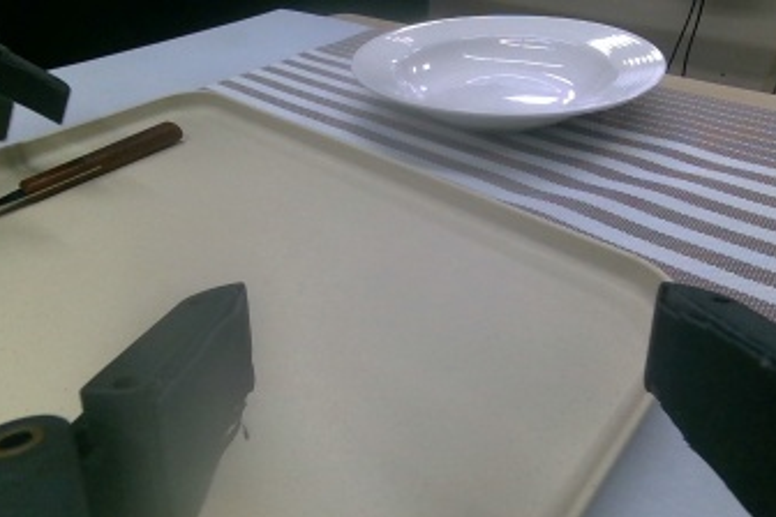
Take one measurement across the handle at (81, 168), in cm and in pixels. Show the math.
Actual span ≈ 9.7 cm
Opposite edges: (24, 192), (180, 128)
Span in the image = √((180 - 24)² + (192 - 128)²) = 169 px
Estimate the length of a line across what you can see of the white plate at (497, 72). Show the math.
Actual span ≈ 19.4 cm
Opposite edges: (354, 72), (663, 72)
Span in the image = 663 - 354 = 309 px
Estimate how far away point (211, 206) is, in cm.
27.1
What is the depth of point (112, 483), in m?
0.064
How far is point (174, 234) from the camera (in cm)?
25.2
